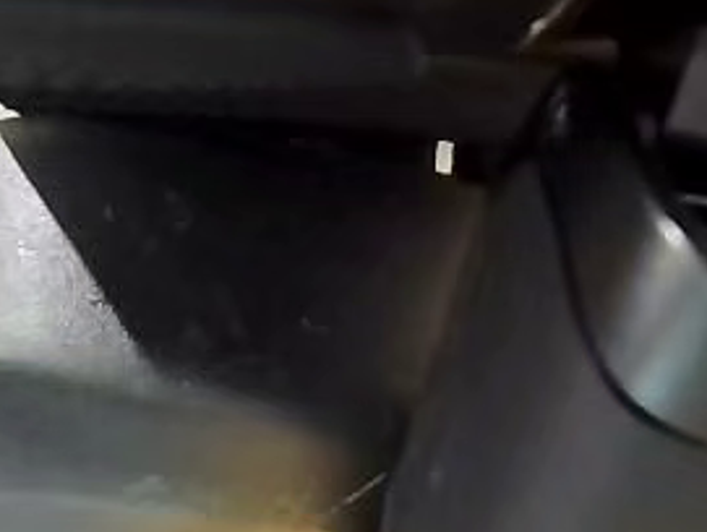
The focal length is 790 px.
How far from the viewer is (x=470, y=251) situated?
3.17 inches

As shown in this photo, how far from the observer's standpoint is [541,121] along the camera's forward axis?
0.069 metres

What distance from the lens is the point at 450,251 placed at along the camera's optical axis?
90 millimetres

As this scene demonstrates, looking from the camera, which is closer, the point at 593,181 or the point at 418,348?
the point at 593,181

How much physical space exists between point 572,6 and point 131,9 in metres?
0.035

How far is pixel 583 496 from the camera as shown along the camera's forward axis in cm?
6.6

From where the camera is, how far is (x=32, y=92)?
7.7 cm

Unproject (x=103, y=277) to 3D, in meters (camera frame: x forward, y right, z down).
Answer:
(0.085, -0.027, 0.001)

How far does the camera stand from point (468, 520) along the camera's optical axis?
75mm

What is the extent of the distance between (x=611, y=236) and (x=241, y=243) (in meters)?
0.042

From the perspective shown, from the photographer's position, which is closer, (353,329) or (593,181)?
(593,181)

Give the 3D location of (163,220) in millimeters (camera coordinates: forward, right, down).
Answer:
(88, -21, -5)

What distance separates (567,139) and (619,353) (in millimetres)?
18

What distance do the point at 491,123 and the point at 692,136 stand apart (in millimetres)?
19

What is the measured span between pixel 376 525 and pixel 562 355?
3.9 cm

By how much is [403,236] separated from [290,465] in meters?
0.029

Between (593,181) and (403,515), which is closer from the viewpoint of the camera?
(593,181)

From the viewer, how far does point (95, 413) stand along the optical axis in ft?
0.273

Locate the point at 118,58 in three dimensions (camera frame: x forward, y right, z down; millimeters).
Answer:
(69, -21, -18)

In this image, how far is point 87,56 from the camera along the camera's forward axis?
6.9 cm

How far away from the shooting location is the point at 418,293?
8.8cm
